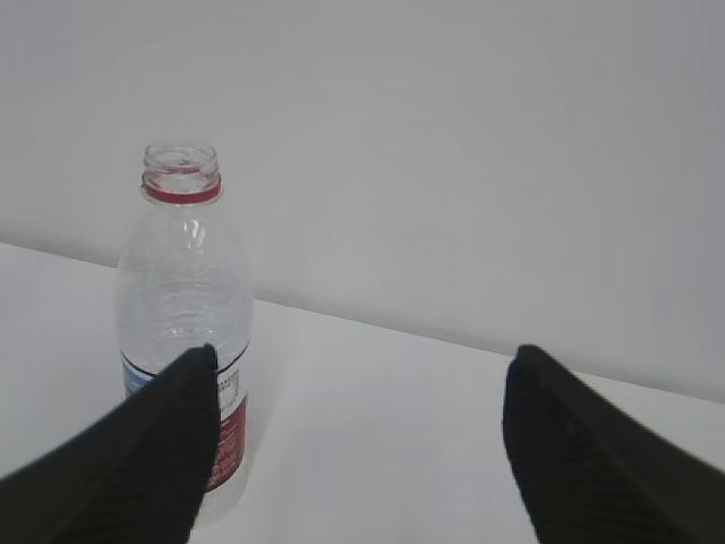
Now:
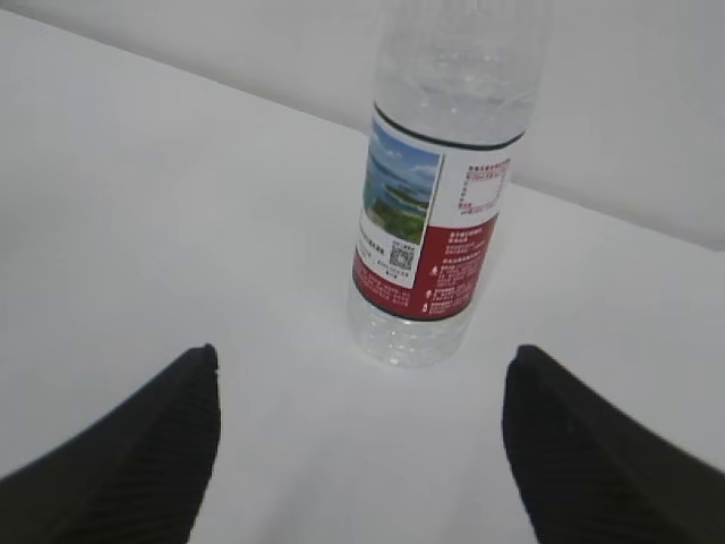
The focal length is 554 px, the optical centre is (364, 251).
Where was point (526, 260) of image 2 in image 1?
[302, 387]
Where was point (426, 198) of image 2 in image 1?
hidden
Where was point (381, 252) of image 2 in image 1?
hidden
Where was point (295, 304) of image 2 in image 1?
hidden
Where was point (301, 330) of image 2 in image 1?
hidden
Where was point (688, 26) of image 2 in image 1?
[395, 188]
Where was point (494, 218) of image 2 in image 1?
[240, 406]
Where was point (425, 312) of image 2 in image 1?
hidden
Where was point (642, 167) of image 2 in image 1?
[388, 286]
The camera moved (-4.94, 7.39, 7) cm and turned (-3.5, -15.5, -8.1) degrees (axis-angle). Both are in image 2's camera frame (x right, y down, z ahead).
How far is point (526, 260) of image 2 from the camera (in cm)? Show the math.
Match in image 1: (302, 387)
Lens distortion: small
Without the rotation = (302, 387) rotated by (3.5, 15.5, 8.1) degrees = (436, 352)
Disparity in y = 352 - 260 = 92 px
Pixels from centre = 352 - 251 = 101 px
Depth = (focal length * move down - pixels from centre * move ahead) / disparity = (554 * 7.39 - 101 * 7) / 92 = (4094.06 - 707) / 92 = 3387.06 / 92 = 36.8 cm
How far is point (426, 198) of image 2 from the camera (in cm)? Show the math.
Match in image 1: hidden, so can't triangulate
Depth by eye ~ 22.2 cm
